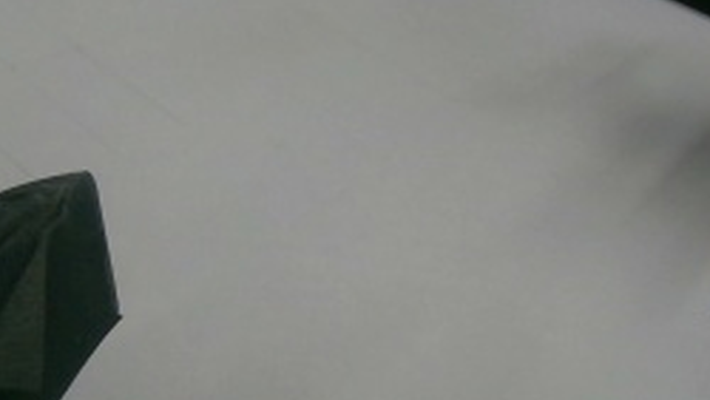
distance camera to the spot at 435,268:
23 centimeters
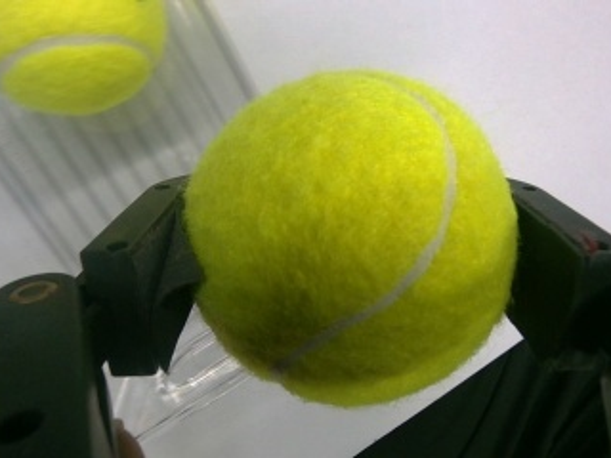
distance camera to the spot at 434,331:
7 centimeters
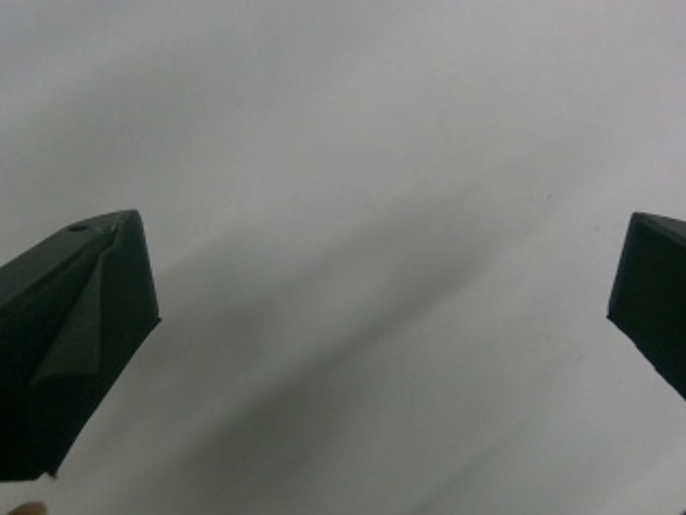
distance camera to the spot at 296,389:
12 centimeters
